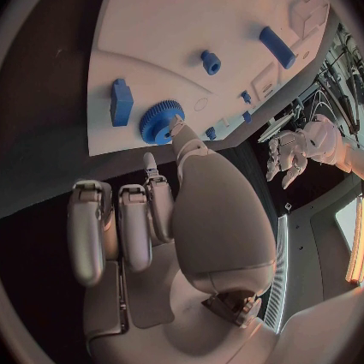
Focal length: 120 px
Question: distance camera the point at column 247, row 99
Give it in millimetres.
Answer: Approx. 169 mm

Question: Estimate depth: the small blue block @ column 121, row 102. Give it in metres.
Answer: Approx. 0.063 m

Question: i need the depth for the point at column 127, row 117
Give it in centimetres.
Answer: Approx. 7.6 cm

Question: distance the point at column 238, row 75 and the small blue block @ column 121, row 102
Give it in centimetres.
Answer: Approx. 16.0 cm

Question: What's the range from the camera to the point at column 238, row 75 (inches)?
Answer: Approx. 5.0 in

